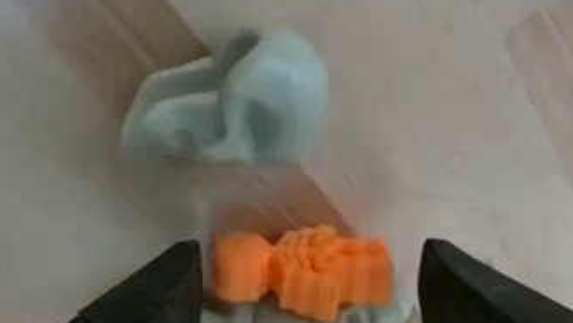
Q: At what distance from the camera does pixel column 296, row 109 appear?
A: 9 cm, roughly.
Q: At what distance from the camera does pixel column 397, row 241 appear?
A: 12 cm, roughly.
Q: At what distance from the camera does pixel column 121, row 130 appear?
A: 10 cm, roughly.
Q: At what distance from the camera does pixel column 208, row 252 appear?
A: 12 cm, roughly.
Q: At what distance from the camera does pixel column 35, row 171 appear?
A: 10 cm, roughly.
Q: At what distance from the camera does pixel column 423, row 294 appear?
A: 10 cm, roughly.
